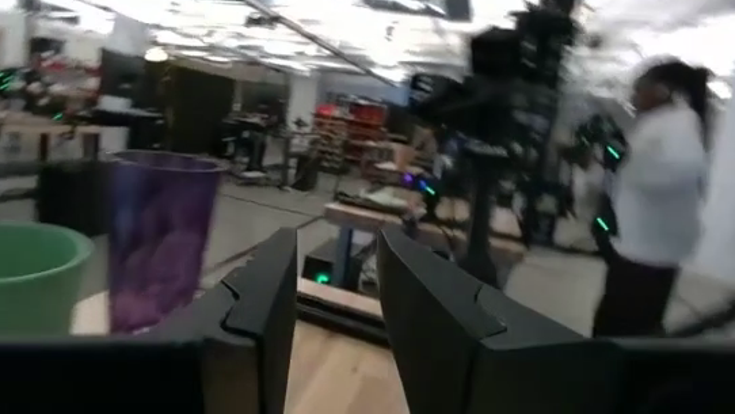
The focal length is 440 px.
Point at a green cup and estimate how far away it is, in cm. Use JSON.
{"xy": [22, 259], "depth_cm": 24.1}
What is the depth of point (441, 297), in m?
0.070
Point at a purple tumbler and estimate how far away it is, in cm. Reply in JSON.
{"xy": [163, 185], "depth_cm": 31.8}
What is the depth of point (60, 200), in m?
2.988
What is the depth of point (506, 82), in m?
0.517
